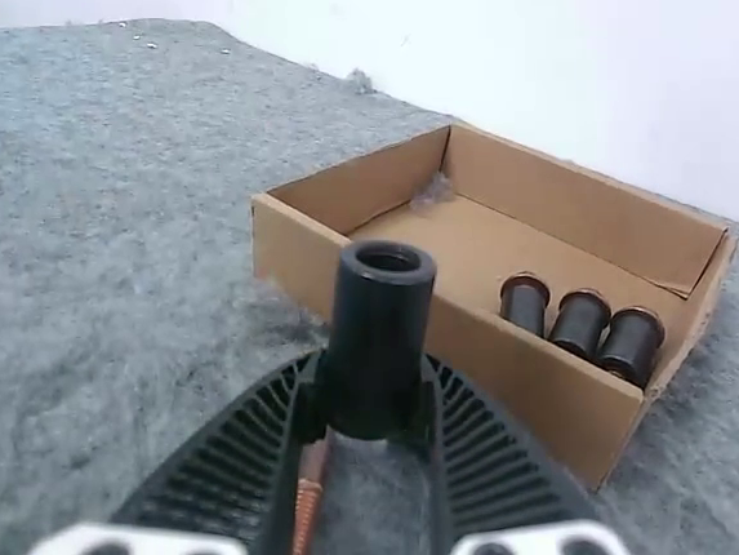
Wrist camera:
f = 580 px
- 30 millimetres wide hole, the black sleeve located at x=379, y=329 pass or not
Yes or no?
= Yes
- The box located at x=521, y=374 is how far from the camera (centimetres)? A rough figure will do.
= 17
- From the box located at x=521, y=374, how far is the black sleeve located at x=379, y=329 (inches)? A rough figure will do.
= 3
